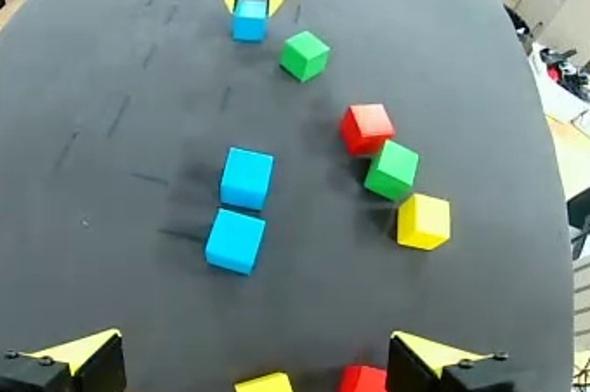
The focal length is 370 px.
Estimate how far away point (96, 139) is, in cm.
27.6
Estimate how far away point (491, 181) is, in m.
0.297
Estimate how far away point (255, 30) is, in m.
0.324
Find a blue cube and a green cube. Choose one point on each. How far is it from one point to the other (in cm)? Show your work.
Blue cube: at (235, 231), depth ≈ 22.6 cm
Green cube: at (304, 56), depth ≈ 29.3 cm
Offset across the image ≈ 15.3 cm
Depth offset = 29.3 − 22.6 = 6.7 cm
Total distance = √(offset across the image² + depth offset²) = √(15.3² + 6.7²) = 16.7 cm
